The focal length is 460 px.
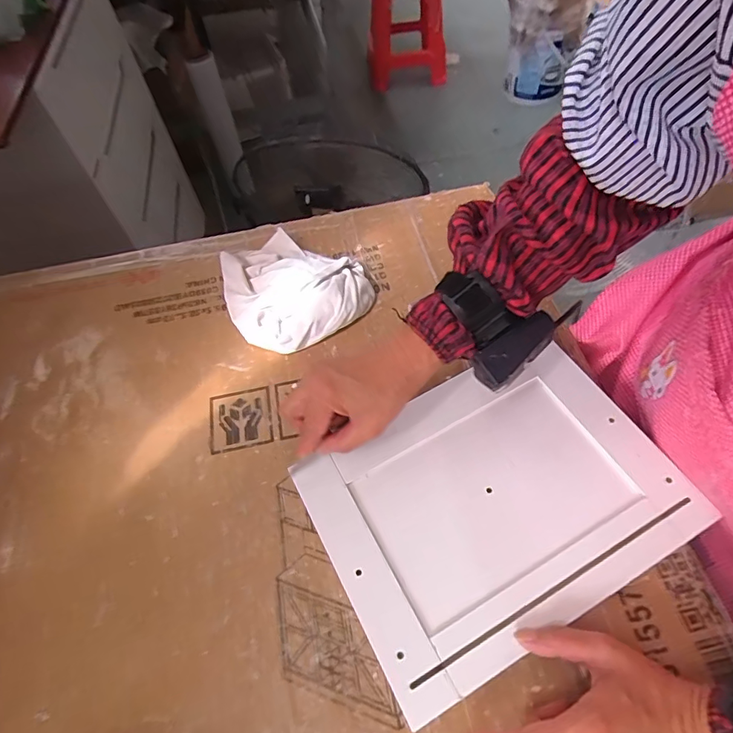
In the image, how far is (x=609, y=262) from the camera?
348 millimetres

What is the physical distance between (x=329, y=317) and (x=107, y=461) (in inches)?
10.20

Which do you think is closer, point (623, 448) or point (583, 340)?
point (623, 448)

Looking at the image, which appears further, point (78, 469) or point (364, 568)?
point (78, 469)

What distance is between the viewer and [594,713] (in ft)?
0.926

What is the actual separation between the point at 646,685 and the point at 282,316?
1.385 ft

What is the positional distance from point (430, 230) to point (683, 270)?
0.930 ft

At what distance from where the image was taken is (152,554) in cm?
40.3

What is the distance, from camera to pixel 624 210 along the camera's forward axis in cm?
32.7

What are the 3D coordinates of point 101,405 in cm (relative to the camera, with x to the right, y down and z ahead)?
(-27.1, 4.0, 47.3)

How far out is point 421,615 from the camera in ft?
1.161

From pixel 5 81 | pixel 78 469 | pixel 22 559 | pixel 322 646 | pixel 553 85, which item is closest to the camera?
pixel 322 646

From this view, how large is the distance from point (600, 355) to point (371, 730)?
389 mm

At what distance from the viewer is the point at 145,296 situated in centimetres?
55.6

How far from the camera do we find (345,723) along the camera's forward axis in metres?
0.330

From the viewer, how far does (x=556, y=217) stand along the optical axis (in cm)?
33.4

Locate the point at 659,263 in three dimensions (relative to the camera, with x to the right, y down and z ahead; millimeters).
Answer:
(265, -93, 419)

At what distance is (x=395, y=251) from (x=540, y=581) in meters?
0.391

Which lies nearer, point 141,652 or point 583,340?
point 141,652

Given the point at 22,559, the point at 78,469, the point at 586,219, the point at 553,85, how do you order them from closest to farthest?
the point at 586,219, the point at 22,559, the point at 78,469, the point at 553,85

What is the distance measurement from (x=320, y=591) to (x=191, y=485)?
0.511 feet

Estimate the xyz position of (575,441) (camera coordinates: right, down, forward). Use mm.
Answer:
(187, 68, 416)

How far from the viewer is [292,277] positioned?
1.651 feet
